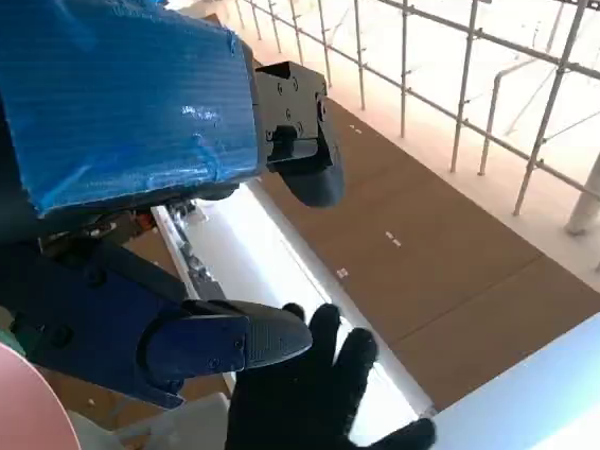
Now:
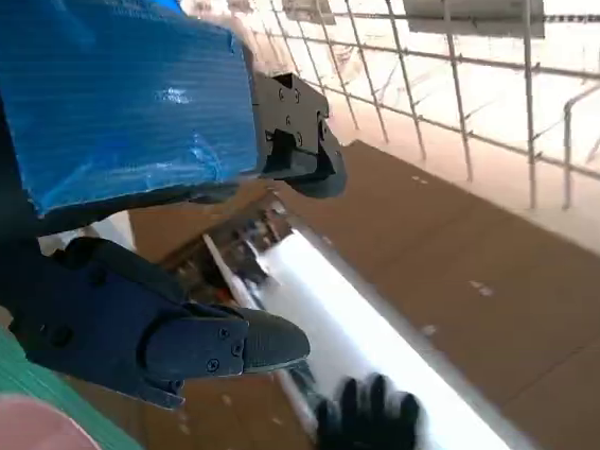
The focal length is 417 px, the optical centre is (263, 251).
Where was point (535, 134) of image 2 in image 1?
[466, 100]
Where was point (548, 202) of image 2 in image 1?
[466, 167]
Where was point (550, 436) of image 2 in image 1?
[428, 372]
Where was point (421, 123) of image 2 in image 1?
[365, 72]
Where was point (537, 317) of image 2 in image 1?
[437, 270]
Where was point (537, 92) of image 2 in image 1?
[475, 58]
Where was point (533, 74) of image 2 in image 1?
[474, 38]
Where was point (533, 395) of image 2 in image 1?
[421, 337]
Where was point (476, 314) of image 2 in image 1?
[385, 263]
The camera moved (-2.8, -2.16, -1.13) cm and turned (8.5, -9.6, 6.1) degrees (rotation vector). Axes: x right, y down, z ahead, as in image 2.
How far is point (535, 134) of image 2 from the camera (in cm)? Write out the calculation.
Match in image 1: (466, 100)
Lens distortion: small
With the camera's turn undone = (466, 100) rotated by (-8.5, 9.6, -6.1) degrees = (533, 131)
Disparity in y = 131 − 134 = -3 px, too small to triangulate
Depth ≈ 249.3 cm
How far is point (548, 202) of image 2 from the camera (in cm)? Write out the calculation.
Match in image 1: (466, 167)
Lens distortion: small
With the camera's turn undone = (466, 167) rotated by (-8.5, 9.6, -6.1) degrees = (547, 198)
Disparity in y = 198 − 202 = -4 px, too small to triangulate
Depth ≈ 244.9 cm
